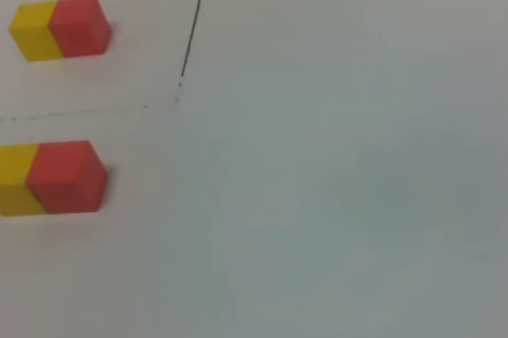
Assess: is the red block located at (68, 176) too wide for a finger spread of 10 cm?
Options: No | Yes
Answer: No
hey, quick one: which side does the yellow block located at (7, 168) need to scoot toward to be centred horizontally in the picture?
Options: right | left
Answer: right
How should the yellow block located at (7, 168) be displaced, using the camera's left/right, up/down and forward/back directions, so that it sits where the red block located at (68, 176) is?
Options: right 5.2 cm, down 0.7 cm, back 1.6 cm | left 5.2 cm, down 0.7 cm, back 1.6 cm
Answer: right 5.2 cm, down 0.7 cm, back 1.6 cm
